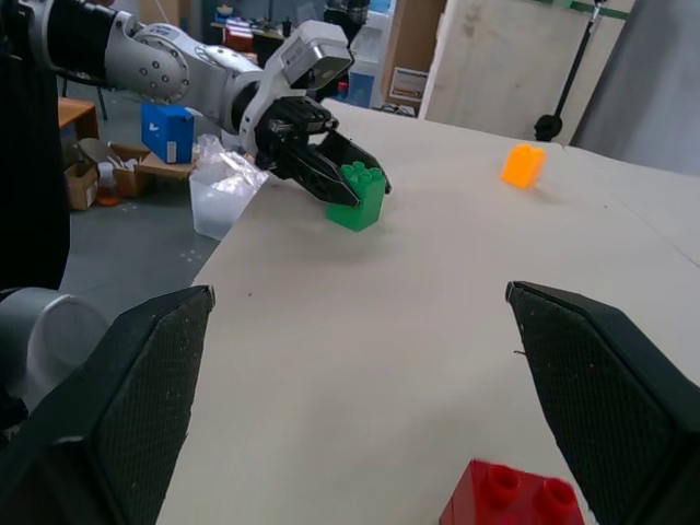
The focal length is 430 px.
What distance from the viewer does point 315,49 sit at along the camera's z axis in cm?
31.0

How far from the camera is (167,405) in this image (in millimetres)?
74

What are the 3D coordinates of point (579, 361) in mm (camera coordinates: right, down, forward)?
(42, 18, 75)

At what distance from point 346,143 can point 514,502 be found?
300mm

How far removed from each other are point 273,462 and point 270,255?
154 millimetres

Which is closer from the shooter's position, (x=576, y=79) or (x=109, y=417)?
(x=109, y=417)

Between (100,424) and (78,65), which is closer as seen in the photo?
(100,424)

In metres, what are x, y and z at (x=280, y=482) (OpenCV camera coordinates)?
(-0.023, 0.082, 0.158)

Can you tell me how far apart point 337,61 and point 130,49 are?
0.165 m

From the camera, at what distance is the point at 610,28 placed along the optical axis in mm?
1053

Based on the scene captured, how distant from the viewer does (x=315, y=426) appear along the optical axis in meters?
0.181

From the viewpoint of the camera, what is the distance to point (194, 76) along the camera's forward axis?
351 mm

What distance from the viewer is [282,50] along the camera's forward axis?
12.95 inches

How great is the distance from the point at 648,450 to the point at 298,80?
326mm

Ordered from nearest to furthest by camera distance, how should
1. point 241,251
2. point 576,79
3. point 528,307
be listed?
point 528,307
point 241,251
point 576,79

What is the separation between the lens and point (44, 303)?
0.353 m

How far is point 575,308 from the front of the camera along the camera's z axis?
8.0 cm

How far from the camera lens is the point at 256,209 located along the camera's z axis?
34.2cm

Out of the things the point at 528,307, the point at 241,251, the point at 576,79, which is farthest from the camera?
the point at 576,79

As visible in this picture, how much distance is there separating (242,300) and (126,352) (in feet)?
0.604

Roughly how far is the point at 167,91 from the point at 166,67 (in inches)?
0.73

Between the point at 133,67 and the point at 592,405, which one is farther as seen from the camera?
the point at 133,67

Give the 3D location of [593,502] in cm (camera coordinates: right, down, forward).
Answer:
(4.2, 4.1, 7.2)
